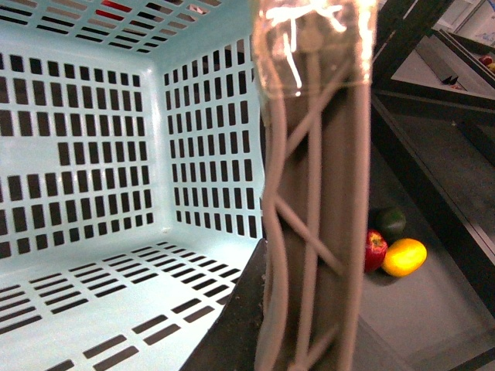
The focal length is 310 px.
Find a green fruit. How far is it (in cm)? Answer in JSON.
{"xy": [390, 219], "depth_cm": 67.0}
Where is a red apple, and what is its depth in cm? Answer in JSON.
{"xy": [377, 246], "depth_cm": 56.0}
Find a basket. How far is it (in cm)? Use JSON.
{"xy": [131, 162], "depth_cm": 33.5}
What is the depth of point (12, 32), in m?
0.240
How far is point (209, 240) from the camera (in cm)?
32.3
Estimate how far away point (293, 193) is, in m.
0.070
